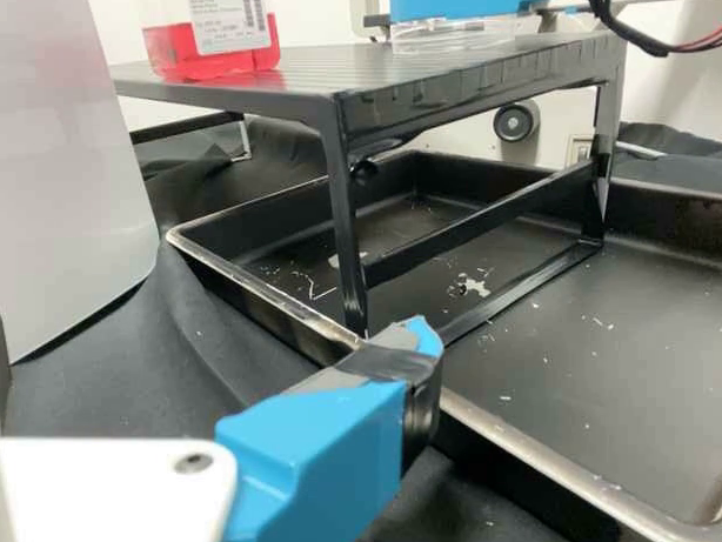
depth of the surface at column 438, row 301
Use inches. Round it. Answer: 14 in
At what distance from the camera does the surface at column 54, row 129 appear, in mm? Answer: 328 mm
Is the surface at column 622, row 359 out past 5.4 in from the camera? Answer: yes
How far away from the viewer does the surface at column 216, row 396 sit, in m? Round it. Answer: 0.28 m
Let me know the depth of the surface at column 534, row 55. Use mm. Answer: 283 mm
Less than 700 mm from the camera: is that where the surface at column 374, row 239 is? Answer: yes
